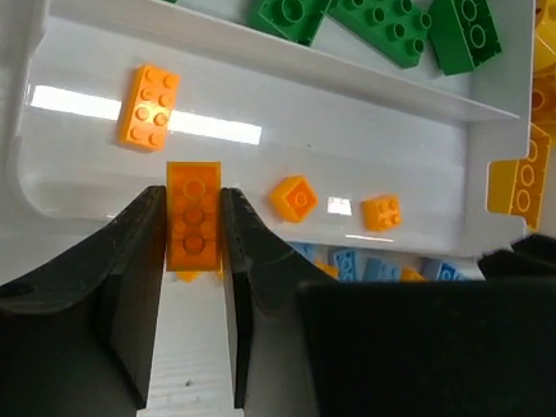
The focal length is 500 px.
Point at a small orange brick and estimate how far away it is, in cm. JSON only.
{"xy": [383, 212], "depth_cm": 26.0}
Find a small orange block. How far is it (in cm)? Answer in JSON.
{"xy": [147, 111], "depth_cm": 19.9}
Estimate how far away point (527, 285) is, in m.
0.03
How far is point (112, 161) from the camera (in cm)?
20.2
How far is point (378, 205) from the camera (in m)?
0.26
